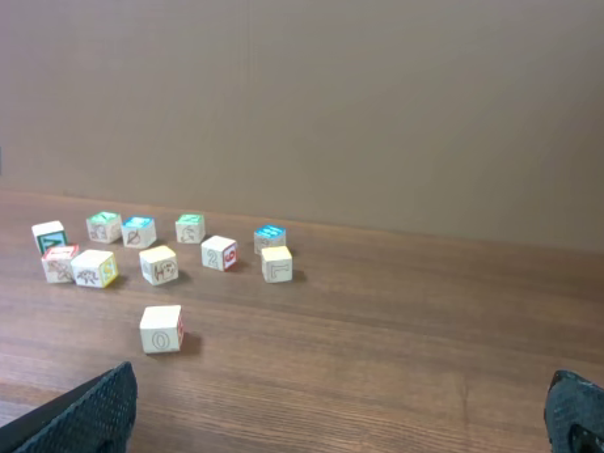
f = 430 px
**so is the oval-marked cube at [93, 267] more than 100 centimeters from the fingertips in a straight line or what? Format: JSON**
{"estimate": false}

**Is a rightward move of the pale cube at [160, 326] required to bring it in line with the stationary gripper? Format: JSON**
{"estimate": true}

